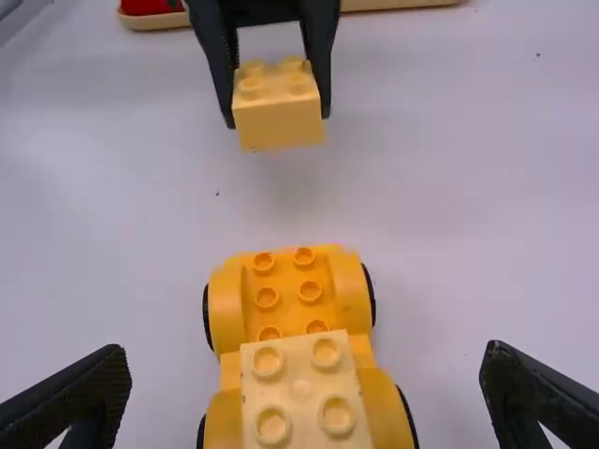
how far in front of the tool tip is the yellow block at x=287, y=292, along the approach
Answer in cm. A rough figure will do.
=> The yellow block at x=287, y=292: 4 centimeters.
